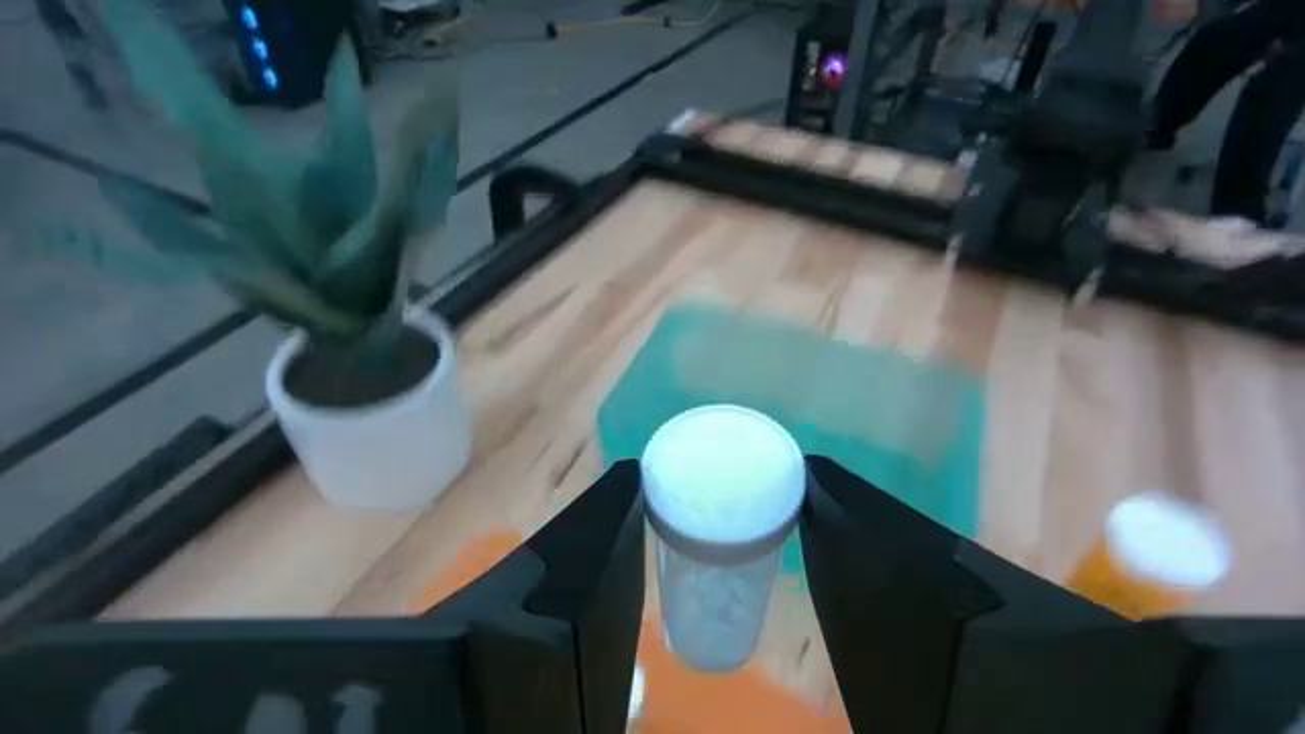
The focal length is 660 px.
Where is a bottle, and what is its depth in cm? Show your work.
Position in the image: (722, 465)
Edges: (658, 547), (791, 528)
Apparent span = √((791 - 658)² + (547 - 528)²) = 134 px
Real span ≈ 2.0 cm
Distance = focal length · real span / apparent span = 660 · 2.0 / 134 = 9.9 cm
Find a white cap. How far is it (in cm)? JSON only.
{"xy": [1171, 549], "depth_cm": 28.2}
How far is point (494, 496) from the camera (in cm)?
37.9
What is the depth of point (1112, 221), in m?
0.622
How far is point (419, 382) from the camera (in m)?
0.350
